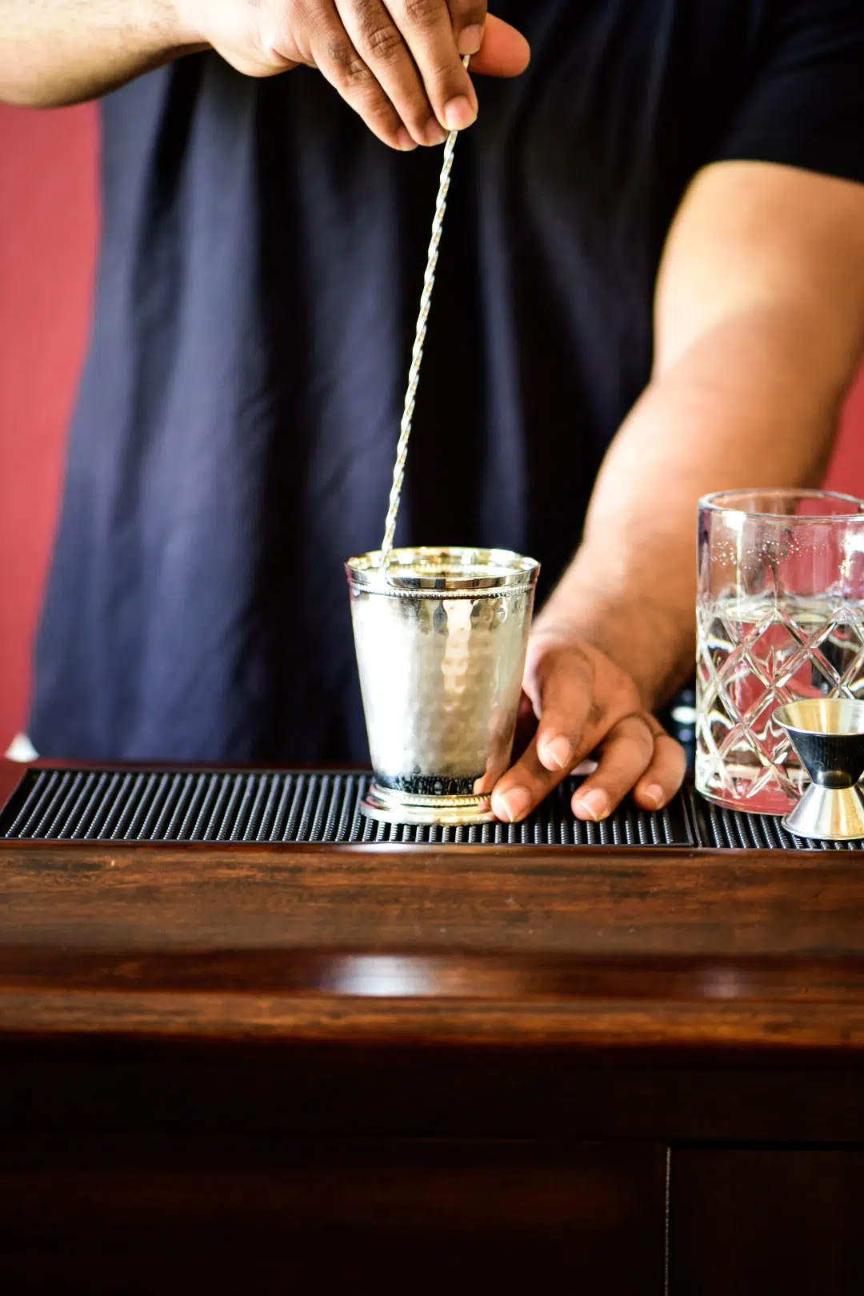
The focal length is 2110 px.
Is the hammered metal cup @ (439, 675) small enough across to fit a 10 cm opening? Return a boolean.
true
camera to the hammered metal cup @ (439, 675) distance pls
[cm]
85.4 cm
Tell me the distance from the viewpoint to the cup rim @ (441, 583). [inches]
33.0 in
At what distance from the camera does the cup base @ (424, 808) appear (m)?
0.876 m
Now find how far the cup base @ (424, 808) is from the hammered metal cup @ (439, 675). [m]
0.060 m
